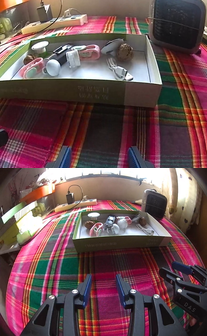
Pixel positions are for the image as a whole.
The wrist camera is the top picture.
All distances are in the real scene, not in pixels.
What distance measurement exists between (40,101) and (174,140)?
0.17m

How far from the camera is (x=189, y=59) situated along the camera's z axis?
0.26m

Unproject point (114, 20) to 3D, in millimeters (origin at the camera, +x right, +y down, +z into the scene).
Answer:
(42, -236, 488)

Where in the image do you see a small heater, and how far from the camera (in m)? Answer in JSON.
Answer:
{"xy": [177, 21], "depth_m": 0.237}

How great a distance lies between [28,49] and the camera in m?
0.28

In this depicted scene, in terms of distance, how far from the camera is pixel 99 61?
0.795 ft

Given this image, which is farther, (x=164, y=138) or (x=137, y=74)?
(x=137, y=74)

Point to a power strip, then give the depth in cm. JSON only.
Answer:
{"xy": [55, 23], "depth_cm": 45.2}

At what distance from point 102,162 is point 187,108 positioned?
0.403ft

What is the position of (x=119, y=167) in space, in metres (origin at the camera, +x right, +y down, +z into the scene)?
(0.014, 0.072, 0.108)

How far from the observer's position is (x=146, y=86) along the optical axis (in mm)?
140

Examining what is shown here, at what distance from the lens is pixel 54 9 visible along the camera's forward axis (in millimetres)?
608

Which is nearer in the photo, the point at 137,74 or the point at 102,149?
the point at 102,149

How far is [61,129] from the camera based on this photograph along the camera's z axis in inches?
5.62

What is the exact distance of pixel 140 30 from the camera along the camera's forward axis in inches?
15.17

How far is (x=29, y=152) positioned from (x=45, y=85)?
0.254ft

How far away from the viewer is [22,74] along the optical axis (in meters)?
0.22

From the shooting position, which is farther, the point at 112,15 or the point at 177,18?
the point at 112,15

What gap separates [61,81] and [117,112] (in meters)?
0.07
